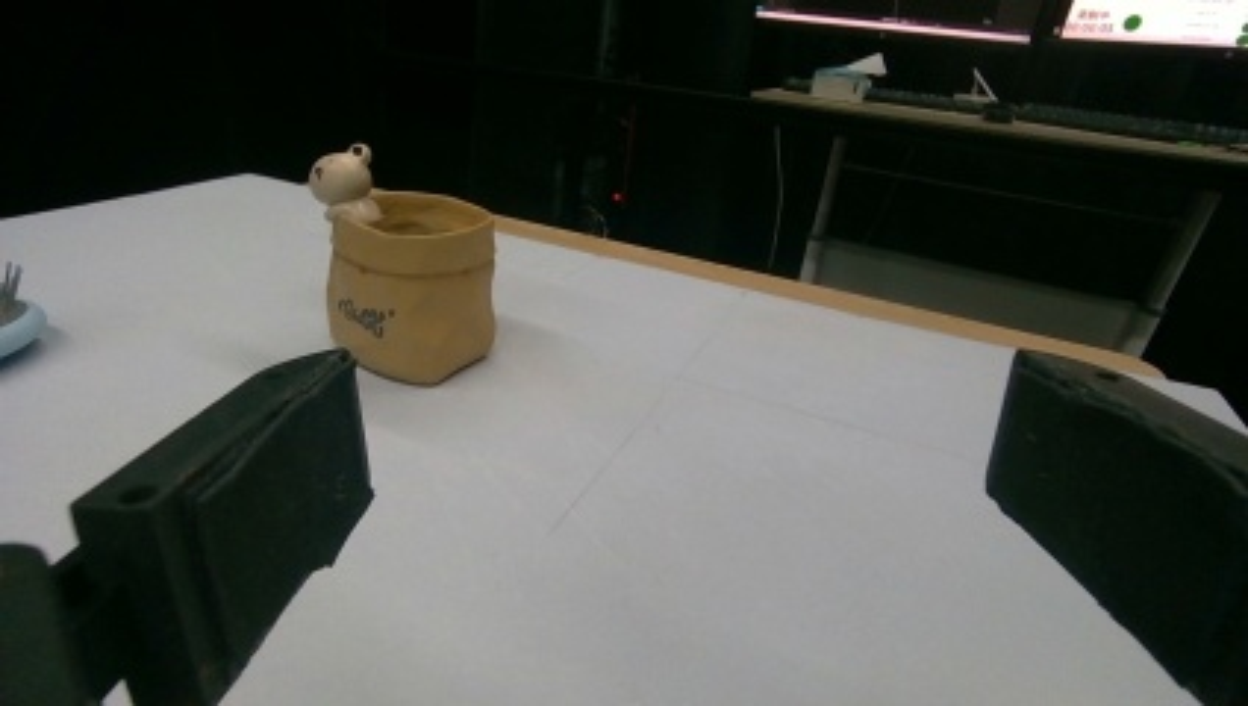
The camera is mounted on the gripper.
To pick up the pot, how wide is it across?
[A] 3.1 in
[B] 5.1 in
[A]
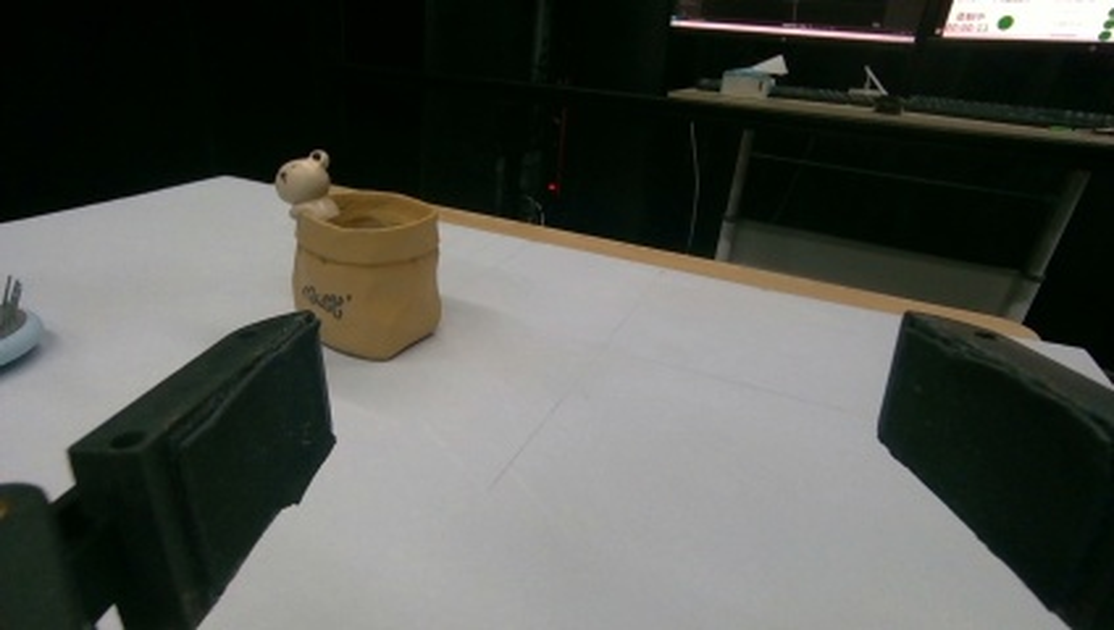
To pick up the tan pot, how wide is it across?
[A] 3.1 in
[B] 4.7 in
[A]
